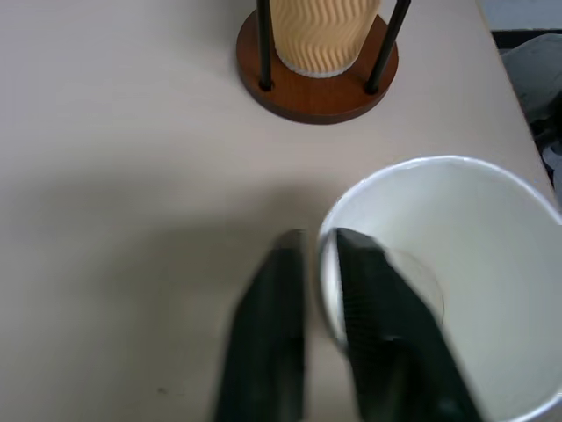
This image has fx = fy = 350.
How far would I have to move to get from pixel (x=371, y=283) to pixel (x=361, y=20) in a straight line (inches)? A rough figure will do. 6 in.
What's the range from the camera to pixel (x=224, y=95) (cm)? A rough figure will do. 22 cm.
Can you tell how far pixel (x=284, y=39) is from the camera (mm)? 195 mm.
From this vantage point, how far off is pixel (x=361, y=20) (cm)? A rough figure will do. 18 cm.
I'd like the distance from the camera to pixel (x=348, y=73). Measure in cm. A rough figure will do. 22 cm.
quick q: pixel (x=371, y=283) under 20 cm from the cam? Yes.
